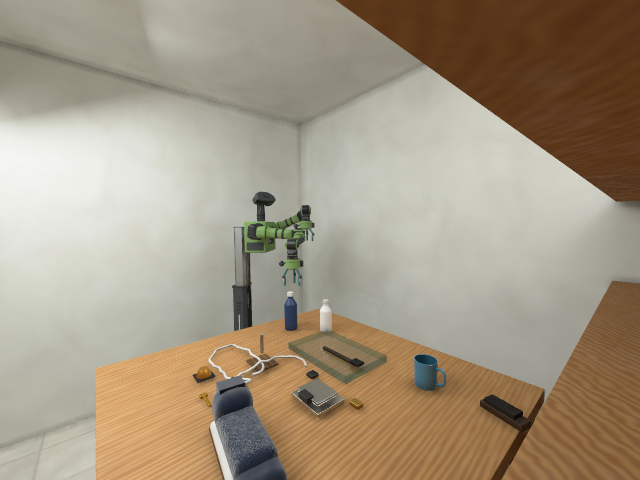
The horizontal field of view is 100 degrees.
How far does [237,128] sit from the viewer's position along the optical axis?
8.206 ft

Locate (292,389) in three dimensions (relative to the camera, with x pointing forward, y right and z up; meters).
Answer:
(1.014, -0.103, -0.561)

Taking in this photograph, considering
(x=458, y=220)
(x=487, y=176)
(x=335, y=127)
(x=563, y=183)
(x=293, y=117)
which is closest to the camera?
(x=563, y=183)

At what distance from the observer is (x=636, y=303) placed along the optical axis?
0.869 meters

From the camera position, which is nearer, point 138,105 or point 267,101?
point 138,105

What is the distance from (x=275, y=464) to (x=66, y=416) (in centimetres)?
212.8

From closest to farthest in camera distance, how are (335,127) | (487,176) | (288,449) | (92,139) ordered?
(288,449) → (487,176) → (92,139) → (335,127)

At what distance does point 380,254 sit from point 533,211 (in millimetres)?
1035

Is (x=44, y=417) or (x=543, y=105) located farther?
(x=44, y=417)

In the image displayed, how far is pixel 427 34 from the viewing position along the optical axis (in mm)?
129

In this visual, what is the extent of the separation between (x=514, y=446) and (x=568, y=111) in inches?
37.47

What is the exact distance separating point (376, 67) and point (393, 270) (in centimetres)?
146.6

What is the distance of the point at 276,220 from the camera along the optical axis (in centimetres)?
280.1

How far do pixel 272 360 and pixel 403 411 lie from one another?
58.2cm

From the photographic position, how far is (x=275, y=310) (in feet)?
9.293

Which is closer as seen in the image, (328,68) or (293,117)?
(328,68)

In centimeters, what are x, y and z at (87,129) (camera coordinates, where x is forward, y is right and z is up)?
(183.4, -157.7, 75.0)

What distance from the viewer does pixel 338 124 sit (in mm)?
2502

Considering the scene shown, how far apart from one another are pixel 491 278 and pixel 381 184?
1.021m

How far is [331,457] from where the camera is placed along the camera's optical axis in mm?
716

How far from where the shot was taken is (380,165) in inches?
85.01

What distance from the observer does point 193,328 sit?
7.602ft

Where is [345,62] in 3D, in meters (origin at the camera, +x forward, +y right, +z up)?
(1.819, 0.172, 1.194)
